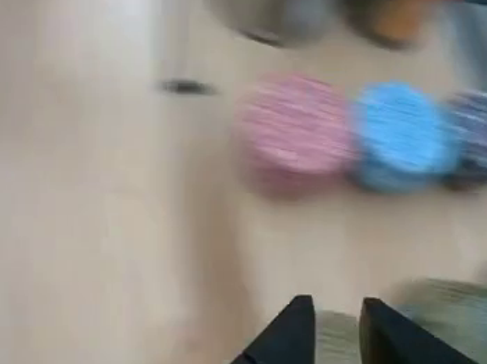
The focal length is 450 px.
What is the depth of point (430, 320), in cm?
25.9
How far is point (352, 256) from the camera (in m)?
0.257
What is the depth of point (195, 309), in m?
0.365
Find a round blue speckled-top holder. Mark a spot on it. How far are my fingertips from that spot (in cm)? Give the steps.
Where the fingertips would meet: pixel (342, 320), depth ~ 10.9 cm
Round blue speckled-top holder: pixel (404, 131), depth ~ 25.2 cm
Ahead = object depth - fingertip depth = 25.2 - 10.9 = 14.3 cm
Right of the fingertips ~ 4.9 cm
Down from the fingertips ~ -8.1 cm
Distance = sqrt(ahead**2 + right**2 + down**2) = sqrt(14.3**2 + 4.9**2 + (-8.1)**2) = 17.1 cm
